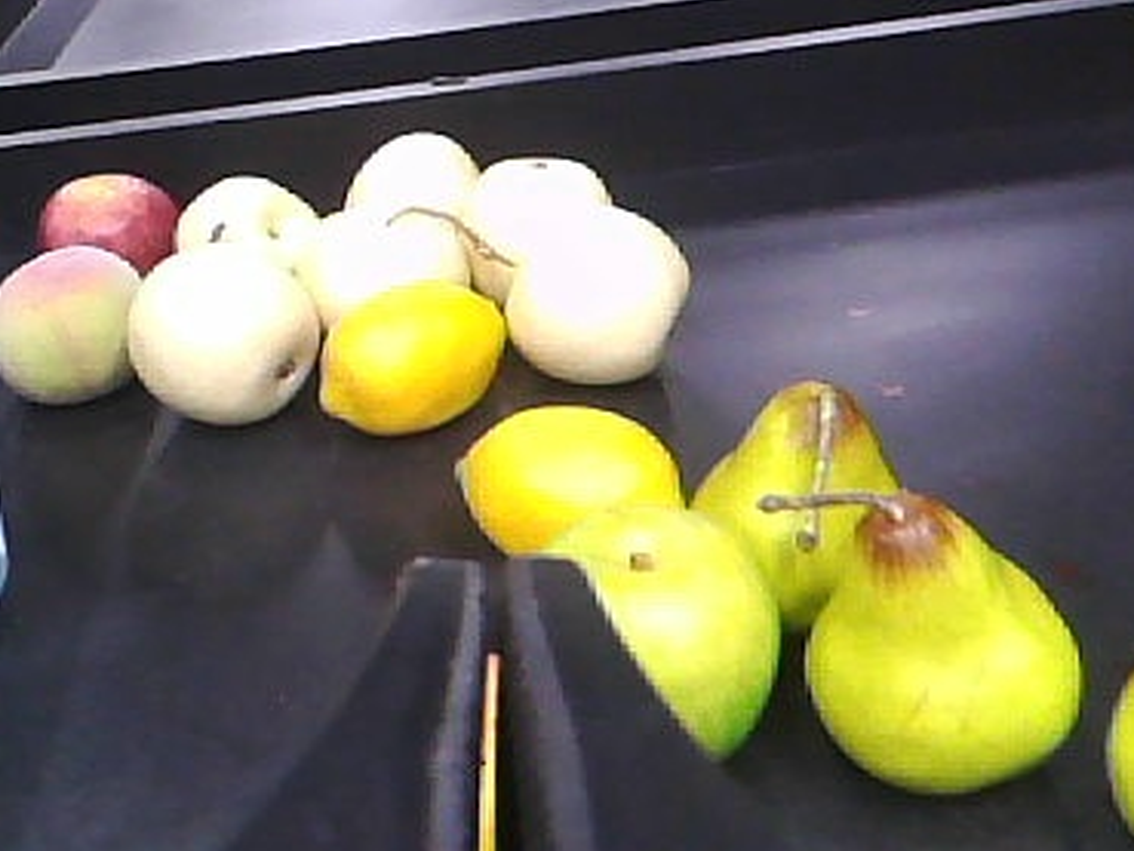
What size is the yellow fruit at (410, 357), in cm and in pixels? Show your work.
Real size ≈ 8.0 cm
Opposite edges: (321, 357), (499, 357)
Apparent size = 499 − 321 = 178 px
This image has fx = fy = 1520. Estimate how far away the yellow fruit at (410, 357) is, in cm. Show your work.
Depth = focal length × real size ÷ apparent size = 1520 × 8.0 ÷ 178 = 68.3 cm
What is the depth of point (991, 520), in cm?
57.4
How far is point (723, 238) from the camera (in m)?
0.829
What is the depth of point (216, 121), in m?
0.898
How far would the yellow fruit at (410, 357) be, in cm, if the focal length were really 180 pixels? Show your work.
Depth = focal length × real size ÷ apparent size = 180 × 8.0 ÷ 178 = 8.1 cm
